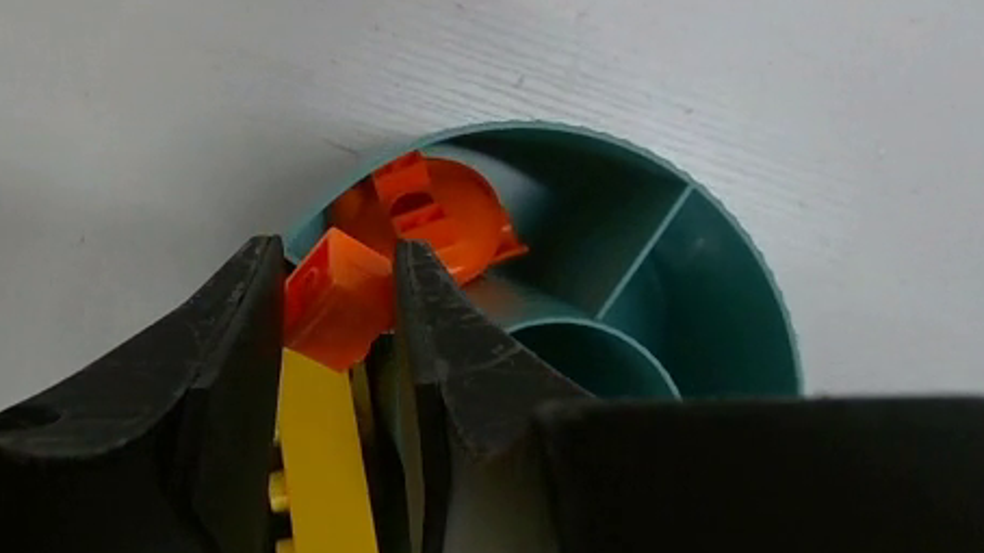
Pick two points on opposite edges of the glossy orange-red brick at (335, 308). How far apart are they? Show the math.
Physical size ~ 2.2 cm
Edges: (310, 358), (368, 248)
Size in the image = sqrt((368 - 310)**2 + (358 - 248)**2) = 124 px
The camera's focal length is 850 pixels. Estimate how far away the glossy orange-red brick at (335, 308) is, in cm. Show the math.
Depth = focal length * physical size / size in the image = 850 * 2.2 / 124 = 15.1 cm
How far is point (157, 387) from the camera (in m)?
0.08
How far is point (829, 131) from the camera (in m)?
0.32
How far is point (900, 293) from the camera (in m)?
0.32
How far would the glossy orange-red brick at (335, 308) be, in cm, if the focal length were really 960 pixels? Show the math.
Depth = focal length * physical size / size in the image = 960 * 2.2 / 124 = 17.0 cm
